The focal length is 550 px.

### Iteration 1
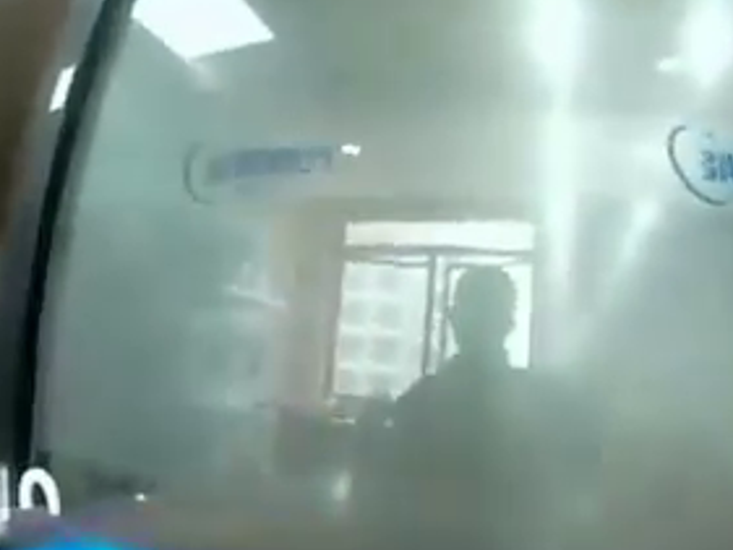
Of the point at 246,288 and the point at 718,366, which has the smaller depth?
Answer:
point at 718,366

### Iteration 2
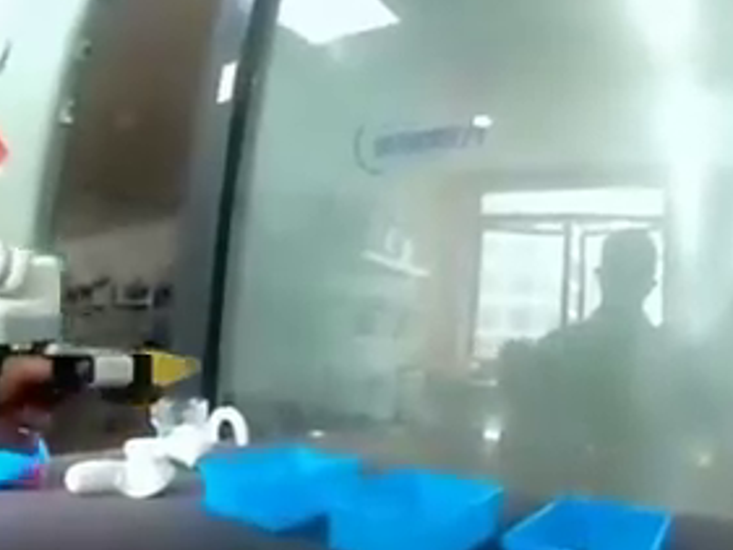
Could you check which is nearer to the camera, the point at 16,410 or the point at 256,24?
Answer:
point at 16,410
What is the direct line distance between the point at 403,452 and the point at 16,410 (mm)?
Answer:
625
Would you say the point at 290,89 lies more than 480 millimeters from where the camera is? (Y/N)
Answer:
Y

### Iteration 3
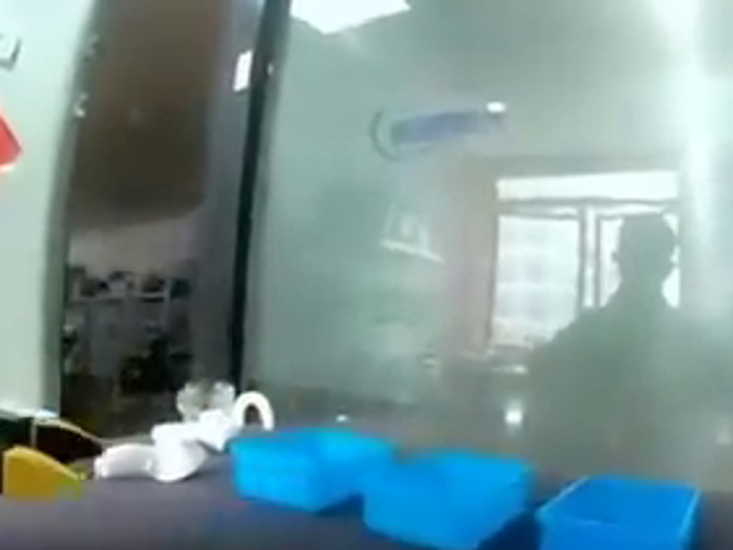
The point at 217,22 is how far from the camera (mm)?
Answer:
1309
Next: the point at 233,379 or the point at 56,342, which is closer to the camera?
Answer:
point at 233,379
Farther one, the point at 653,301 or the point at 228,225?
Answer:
point at 228,225
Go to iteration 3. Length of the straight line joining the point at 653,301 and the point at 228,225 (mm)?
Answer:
785
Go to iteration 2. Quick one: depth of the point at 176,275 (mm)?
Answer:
1098
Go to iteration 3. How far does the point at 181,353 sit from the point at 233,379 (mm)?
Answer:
297
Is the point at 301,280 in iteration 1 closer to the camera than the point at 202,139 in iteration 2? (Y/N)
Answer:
Y
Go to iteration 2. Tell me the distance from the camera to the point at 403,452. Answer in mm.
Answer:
836
